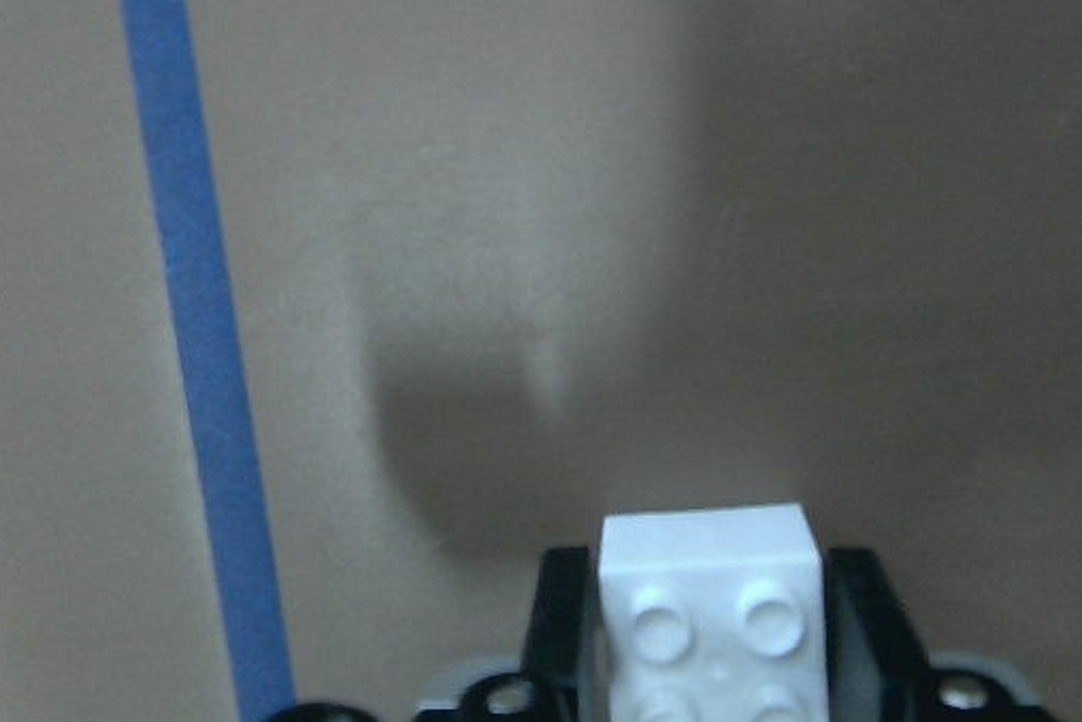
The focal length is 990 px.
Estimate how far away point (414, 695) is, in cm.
16.8
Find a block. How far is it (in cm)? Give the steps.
Pixel: (710, 595)
Endpoints: (606, 636), (823, 626)
Span in the image = √((823 − 606)² + (636 − 626)²) = 217 px
Physical span ≈ 3.2 cm
Depth = focal length × physical span ÷ span in the image = 990 × 3.2 ÷ 217 = 14.6 cm
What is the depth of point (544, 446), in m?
0.162
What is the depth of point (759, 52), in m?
0.154
